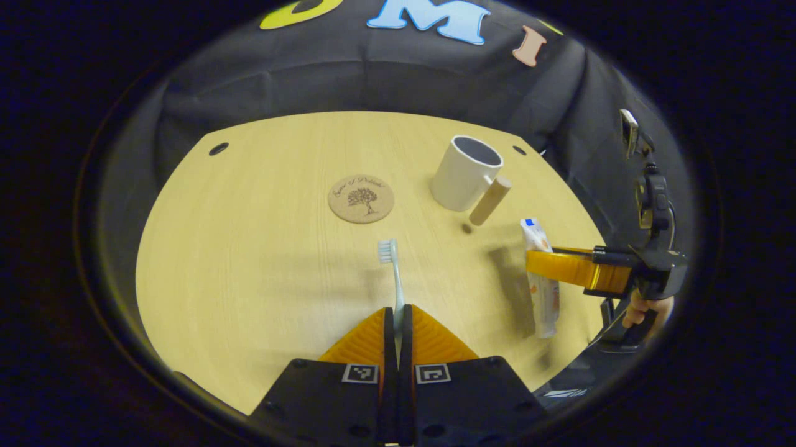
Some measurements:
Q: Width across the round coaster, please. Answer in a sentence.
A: The span of the round coaster from edge to edge is 10.6 centimeters.
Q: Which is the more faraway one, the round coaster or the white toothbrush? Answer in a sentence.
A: From the camera's viewpoint, the farther of the round coaster and the white toothbrush is the round coaster.
